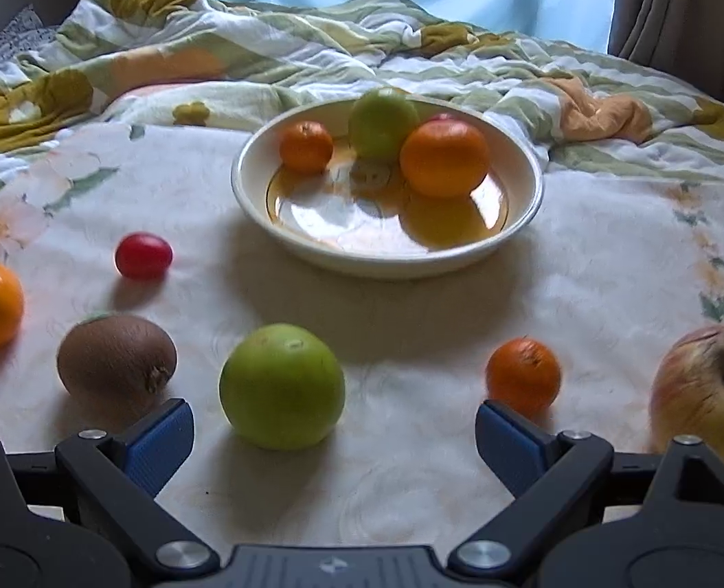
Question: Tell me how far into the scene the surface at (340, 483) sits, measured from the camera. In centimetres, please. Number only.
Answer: 20

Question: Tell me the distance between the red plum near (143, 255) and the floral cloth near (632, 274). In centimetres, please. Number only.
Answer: 29

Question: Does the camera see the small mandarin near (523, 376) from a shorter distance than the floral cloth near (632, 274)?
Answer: Yes.

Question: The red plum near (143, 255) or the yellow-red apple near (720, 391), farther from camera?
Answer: red plum

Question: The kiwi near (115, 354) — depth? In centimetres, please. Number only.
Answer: 20

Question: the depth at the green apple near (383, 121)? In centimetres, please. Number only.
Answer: 33

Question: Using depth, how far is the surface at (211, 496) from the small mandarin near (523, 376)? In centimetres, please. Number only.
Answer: 14

